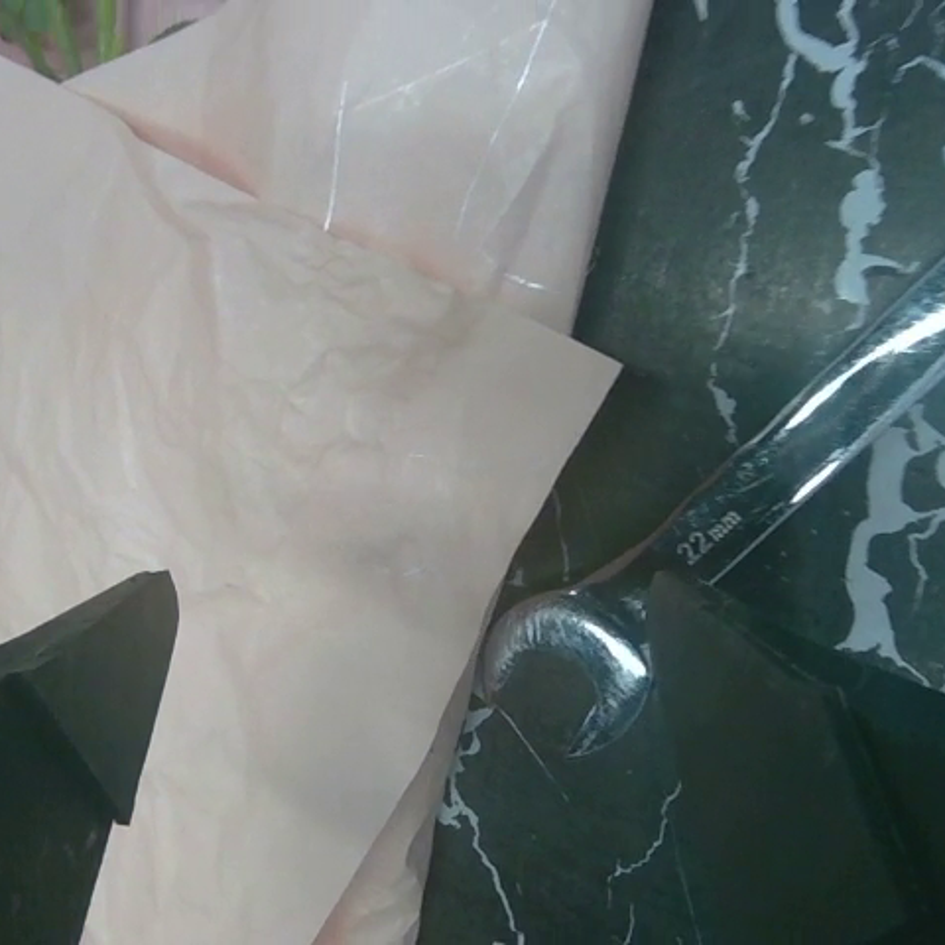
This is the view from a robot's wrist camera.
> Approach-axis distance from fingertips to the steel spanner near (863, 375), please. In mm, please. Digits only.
58
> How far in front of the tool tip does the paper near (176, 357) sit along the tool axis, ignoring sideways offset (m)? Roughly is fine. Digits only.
0.09
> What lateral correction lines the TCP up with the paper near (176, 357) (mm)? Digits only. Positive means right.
-61
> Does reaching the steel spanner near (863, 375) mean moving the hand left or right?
right
